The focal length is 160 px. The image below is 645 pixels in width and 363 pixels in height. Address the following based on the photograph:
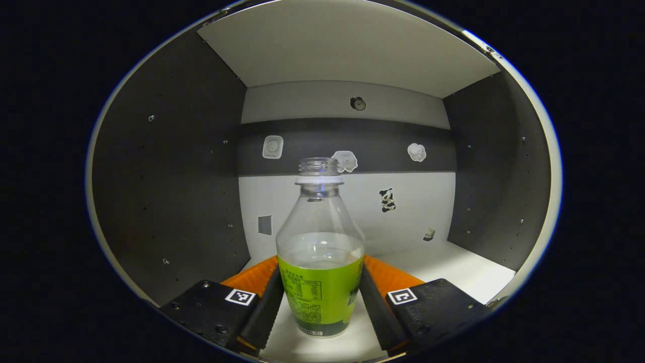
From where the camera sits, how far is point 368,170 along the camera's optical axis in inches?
10.93

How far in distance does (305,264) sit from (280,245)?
0.082ft

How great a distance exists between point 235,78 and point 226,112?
9.1 centimetres

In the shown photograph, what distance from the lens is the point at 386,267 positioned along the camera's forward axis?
105 mm

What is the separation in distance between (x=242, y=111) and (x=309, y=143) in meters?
0.164

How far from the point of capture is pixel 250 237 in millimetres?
281

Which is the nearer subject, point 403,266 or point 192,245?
point 192,245

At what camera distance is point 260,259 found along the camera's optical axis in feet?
0.937

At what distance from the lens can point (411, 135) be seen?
0.907 ft

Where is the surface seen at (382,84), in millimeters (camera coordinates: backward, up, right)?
(-268, 243, 131)

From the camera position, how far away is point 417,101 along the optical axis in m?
0.273

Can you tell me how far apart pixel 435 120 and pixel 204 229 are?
0.495 meters

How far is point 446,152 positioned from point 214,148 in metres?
0.454

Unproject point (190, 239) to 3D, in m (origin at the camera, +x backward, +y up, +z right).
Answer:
(-0.132, -0.075, -0.156)

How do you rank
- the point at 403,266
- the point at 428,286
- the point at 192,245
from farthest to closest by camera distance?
the point at 403,266 > the point at 192,245 > the point at 428,286

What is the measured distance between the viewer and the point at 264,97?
0.262 m

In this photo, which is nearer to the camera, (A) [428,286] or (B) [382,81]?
(A) [428,286]

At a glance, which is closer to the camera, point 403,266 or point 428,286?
point 428,286

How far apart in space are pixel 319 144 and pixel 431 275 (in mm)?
342

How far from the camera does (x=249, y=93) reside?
262mm

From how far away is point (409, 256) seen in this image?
278 millimetres

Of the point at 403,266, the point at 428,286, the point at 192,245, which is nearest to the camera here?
the point at 428,286

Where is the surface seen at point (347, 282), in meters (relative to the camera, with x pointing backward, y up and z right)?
(-0.088, -0.074, 0.017)
